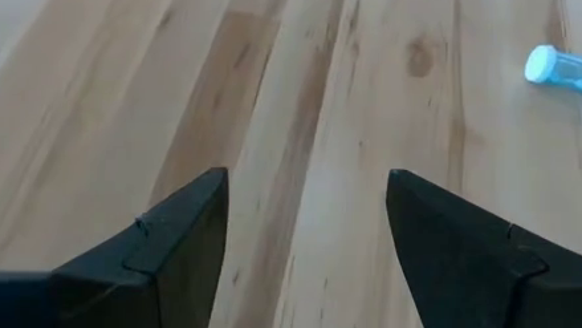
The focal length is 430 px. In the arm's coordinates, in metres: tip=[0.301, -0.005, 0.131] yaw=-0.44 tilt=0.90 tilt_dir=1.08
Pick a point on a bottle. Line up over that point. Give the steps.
Bottle: at (578, 72)
Where the gripper would land: (282, 291)
Offset right in the picture ≈ 0.209 m
Offset up in the picture ≈ 0.141 m
Picture right, in the arm's axes = (cos(yaw), sin(yaw)) = (cos(-0.44), sin(-0.44)) = (0.905, -0.426)
Picture up, in the arm's axes = (-sin(yaw), cos(yaw)) = (0.426, 0.905)
Move = offset right * picture right + offset up * picture up = 0.209 * (0.905, -0.426) + 0.141 * (0.426, 0.905) = (0.249, 0.039) m
Target = tip + move = (0.301, -0.005) + (0.249, 0.039) = (0.550, 0.034) m
Length of the move = sqrt(0.249^2 + 0.039^2) = 0.252 m
Lined up already (within 0.02 m)? 0.252 >= 0.02, so no
